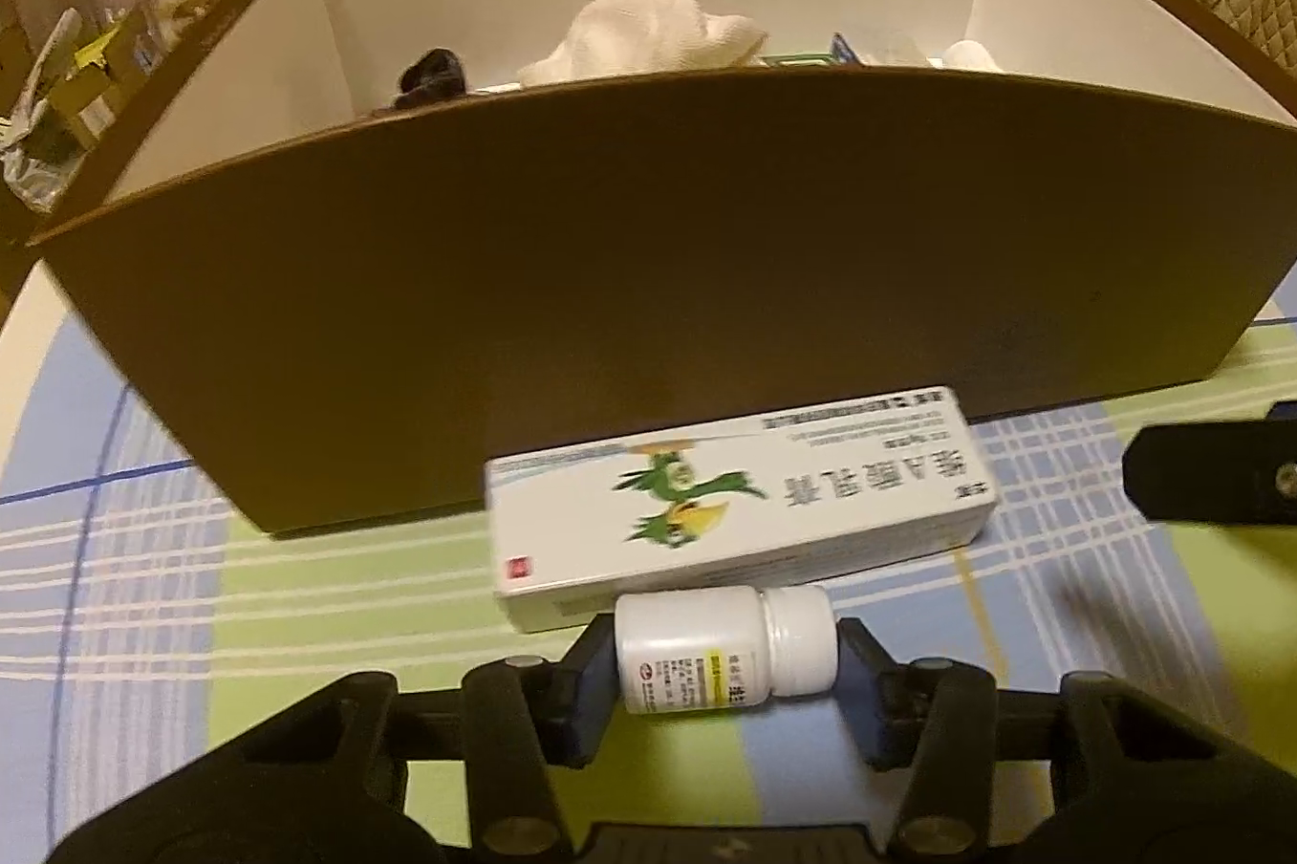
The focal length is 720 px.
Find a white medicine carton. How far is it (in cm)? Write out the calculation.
Location: (739, 497)
Endpoints: (490, 547), (988, 467)
Size in pixels = √((988 − 490)² + (547 − 467)²) = 504 px
Physical size ≈ 12.6 cm
Depth = focal length × physical size / size in pixels = 720 × 12.6 / 504 = 18.0 cm
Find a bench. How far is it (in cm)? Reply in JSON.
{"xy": [177, 616], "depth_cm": 16.5}
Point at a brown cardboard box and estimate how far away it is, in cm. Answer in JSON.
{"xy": [653, 262], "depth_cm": 13.4}
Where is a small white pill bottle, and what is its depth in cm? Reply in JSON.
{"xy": [725, 650], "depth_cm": 14.1}
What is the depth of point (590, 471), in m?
0.172
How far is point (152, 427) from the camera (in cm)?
19.9
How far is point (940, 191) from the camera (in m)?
0.133
